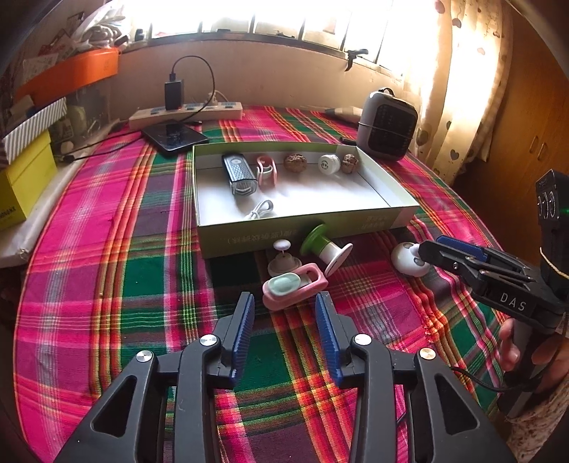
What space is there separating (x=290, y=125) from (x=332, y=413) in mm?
490

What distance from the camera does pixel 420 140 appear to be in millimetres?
483

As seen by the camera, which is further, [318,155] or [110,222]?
[318,155]

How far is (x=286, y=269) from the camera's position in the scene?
159 millimetres

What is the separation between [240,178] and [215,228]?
82 mm

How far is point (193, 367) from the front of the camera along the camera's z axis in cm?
6.0

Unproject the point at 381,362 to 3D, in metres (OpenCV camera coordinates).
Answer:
(0.033, 0.041, 0.062)

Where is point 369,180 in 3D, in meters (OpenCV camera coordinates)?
(0.125, -0.091, 0.296)

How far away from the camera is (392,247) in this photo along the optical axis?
0.716 ft

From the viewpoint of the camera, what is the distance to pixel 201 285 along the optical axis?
15.3cm

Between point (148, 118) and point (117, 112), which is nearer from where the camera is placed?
point (148, 118)

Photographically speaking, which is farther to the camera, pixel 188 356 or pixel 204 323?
pixel 204 323

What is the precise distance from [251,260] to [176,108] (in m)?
0.41

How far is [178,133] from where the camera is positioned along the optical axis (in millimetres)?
307

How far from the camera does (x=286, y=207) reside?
22.7 cm

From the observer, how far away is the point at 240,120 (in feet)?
1.34

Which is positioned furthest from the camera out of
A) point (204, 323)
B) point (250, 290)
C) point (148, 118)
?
point (148, 118)

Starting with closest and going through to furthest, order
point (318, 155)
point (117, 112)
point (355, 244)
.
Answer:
point (355, 244) < point (318, 155) < point (117, 112)

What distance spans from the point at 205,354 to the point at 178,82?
48.4 cm

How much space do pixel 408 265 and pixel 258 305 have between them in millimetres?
142

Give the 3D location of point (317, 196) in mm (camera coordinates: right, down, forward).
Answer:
(38, -54, 251)

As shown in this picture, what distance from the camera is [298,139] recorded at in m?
0.37

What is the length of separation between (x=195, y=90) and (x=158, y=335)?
0.59m
